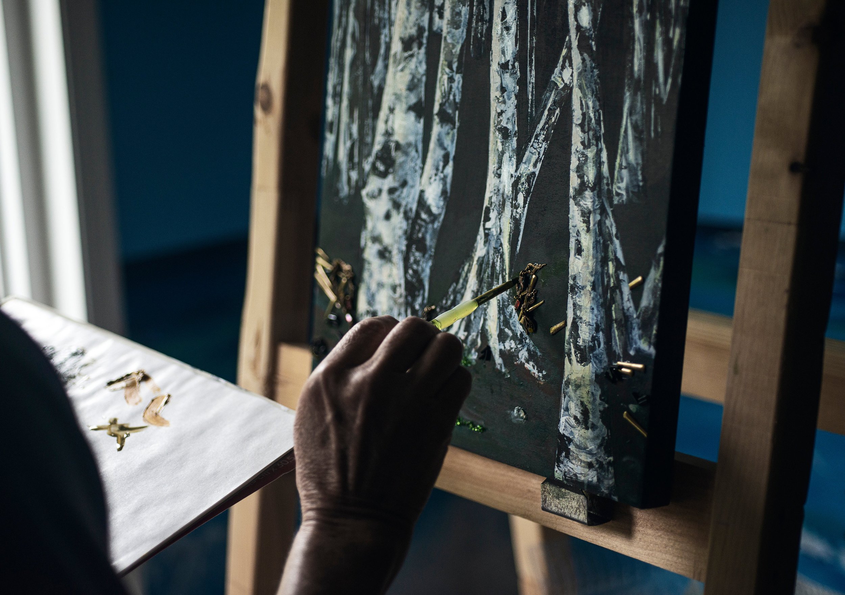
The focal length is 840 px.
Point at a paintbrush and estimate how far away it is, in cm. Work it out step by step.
Position in the image: (471, 305)
Endpoints: (434, 325), (518, 278)
Apparent size = sqrt((518 - 434)^2 + (325 - 278)^2) = 96 px
Physical size: about 8.0 cm
Distance = focal length * physical size / apparent size = 840 * 8.0 / 96 = 70.0 cm
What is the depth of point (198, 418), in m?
0.725
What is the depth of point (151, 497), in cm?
65.0
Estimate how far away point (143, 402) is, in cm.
75.9
